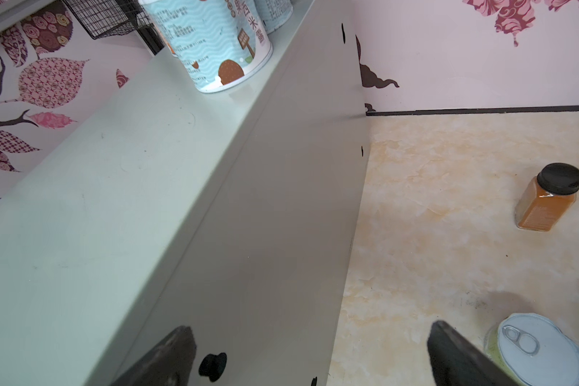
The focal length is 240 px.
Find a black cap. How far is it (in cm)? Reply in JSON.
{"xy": [559, 178], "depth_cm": 32.1}
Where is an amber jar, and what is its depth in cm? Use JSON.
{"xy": [547, 198], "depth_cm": 33.2}
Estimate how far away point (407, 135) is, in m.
0.585
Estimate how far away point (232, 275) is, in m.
0.153
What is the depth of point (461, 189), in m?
0.467
